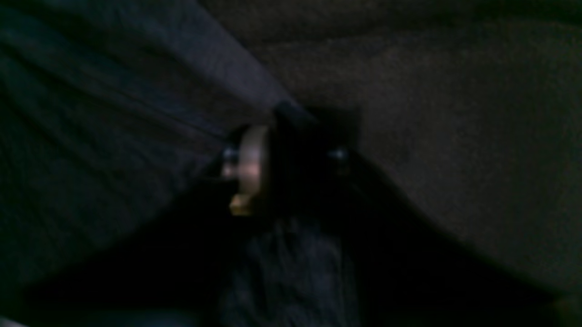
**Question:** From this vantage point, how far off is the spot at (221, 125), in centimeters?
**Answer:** Approx. 10.7 cm.

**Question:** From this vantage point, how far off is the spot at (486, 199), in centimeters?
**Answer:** Approx. 12.8 cm.

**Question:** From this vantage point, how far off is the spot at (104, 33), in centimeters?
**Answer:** Approx. 9.7 cm.

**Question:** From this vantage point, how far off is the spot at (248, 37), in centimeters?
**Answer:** Approx. 10.4 cm.

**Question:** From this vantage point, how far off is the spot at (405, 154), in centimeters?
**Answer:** Approx. 12.0 cm.

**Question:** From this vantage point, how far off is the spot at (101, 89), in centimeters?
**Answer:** Approx. 10.3 cm.

